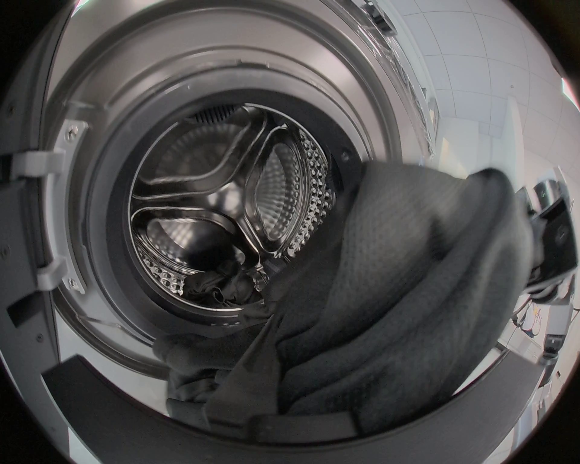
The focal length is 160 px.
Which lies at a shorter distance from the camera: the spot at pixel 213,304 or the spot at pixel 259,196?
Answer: The spot at pixel 213,304.
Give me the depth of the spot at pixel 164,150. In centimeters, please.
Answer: 27.2 centimetres.
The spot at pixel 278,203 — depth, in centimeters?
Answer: 48.7 centimetres.
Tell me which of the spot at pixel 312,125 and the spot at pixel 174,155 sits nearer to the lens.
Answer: The spot at pixel 312,125.
